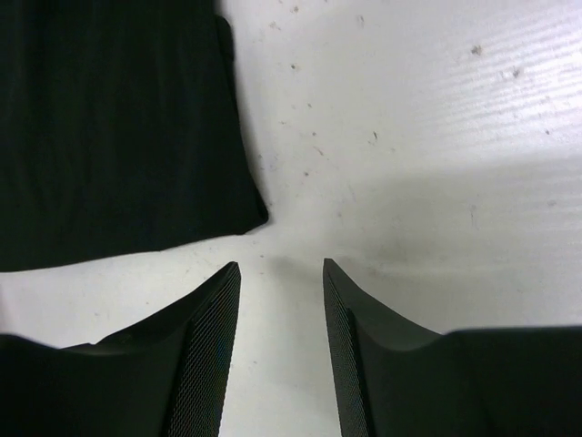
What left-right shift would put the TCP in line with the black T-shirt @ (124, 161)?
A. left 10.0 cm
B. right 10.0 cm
A
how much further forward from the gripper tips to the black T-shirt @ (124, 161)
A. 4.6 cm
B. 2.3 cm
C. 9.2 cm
C
